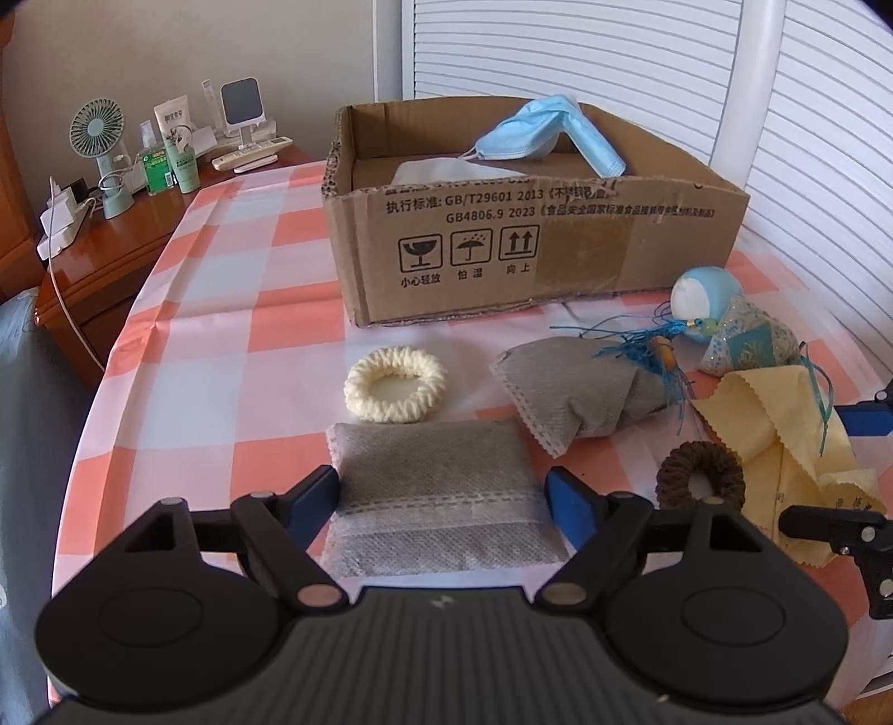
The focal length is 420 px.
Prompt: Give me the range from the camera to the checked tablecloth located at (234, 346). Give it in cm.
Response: roughly 21.0 centimetres

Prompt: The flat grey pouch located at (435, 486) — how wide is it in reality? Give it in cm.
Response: roughly 7.1 centimetres

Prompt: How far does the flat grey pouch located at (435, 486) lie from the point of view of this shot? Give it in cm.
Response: roughly 13.9 centimetres

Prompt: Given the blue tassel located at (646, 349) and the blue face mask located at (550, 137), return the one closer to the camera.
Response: the blue tassel

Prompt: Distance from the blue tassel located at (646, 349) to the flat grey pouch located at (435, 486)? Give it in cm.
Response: roughly 11.1 centimetres

